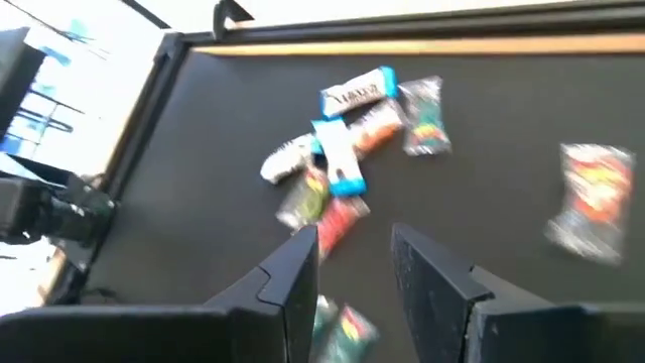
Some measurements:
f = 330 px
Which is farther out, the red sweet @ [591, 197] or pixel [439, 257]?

The farther one is the red sweet @ [591, 197].

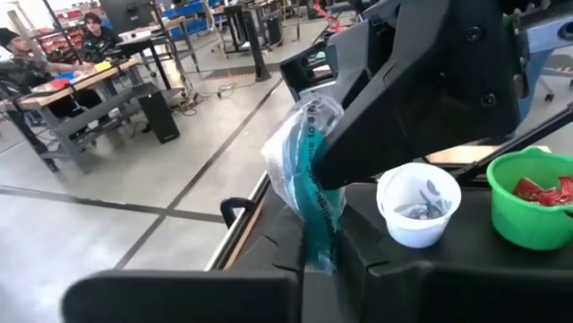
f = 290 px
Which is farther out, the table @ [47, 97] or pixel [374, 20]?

The farther one is the table @ [47, 97].

